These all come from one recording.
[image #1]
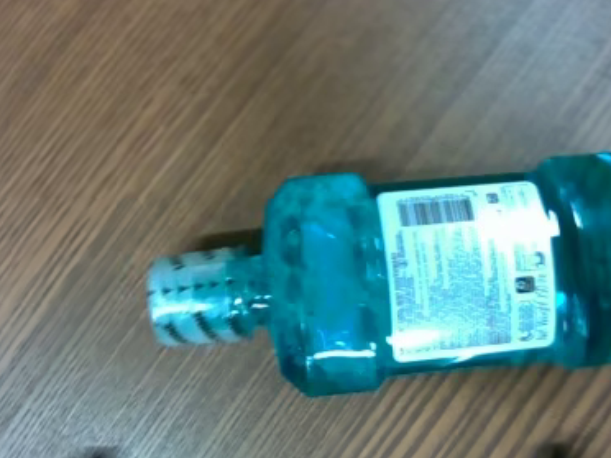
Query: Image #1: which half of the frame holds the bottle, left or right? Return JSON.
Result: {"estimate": "right"}
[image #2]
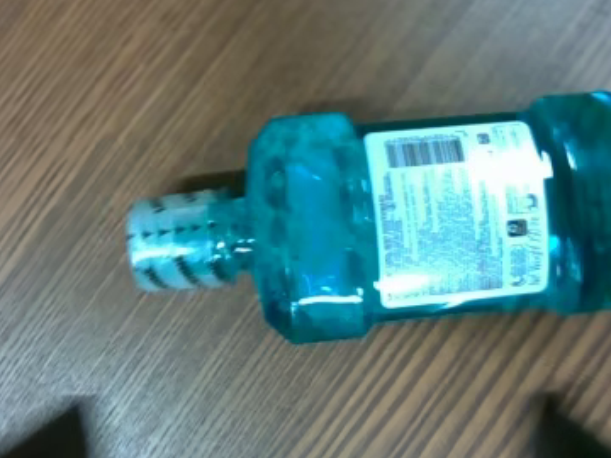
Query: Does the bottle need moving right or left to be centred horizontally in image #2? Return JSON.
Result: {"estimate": "left"}
